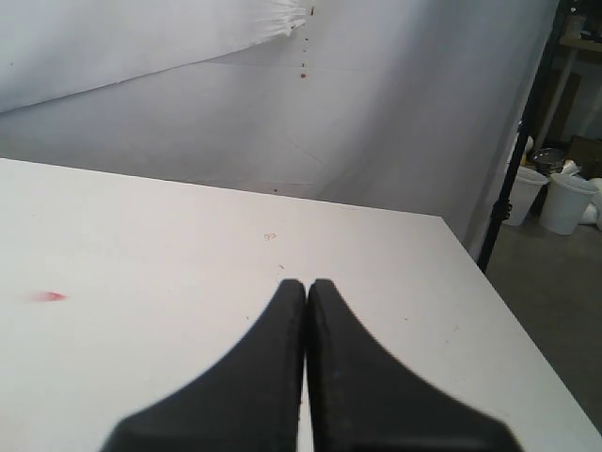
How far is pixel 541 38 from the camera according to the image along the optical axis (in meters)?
0.917

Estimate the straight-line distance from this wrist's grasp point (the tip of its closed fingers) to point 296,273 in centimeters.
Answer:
40.9

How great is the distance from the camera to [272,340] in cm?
8.4

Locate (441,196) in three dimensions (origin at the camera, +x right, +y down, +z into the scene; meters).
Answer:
(0.324, -0.026, 1.065)

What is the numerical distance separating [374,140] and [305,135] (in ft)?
0.492

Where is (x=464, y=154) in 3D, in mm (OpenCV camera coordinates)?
(359, -115, 1019)

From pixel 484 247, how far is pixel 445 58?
1.373ft

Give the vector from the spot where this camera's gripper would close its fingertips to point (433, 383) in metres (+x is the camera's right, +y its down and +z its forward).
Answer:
(0.114, 0.120, 0.287)

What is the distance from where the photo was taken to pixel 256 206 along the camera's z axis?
664 millimetres

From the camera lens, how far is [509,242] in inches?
89.19

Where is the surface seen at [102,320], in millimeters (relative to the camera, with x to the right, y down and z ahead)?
(-172, 98, 407)

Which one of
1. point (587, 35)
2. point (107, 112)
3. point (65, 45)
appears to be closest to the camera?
point (65, 45)

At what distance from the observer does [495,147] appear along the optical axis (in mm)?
1016

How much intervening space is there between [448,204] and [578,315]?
1.072m

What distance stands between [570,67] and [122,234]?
10.598ft

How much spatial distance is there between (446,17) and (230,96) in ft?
1.444

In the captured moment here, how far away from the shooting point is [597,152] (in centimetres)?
304.2

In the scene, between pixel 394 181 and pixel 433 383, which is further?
pixel 394 181

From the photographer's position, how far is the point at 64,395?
33.3 centimetres

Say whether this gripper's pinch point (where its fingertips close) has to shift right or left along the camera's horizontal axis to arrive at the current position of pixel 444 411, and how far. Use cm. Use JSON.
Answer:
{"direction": "right", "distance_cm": 1.7}

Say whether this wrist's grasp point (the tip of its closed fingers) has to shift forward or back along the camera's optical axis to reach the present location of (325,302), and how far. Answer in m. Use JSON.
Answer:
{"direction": "back", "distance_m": 0.019}

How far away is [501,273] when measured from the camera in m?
1.966

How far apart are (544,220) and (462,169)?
178.6 centimetres

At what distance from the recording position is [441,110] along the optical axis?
0.970 m

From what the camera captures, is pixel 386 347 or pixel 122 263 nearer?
pixel 386 347

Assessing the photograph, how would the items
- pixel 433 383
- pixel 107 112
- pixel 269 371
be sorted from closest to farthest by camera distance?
pixel 269 371, pixel 433 383, pixel 107 112

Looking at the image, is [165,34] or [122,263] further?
[165,34]
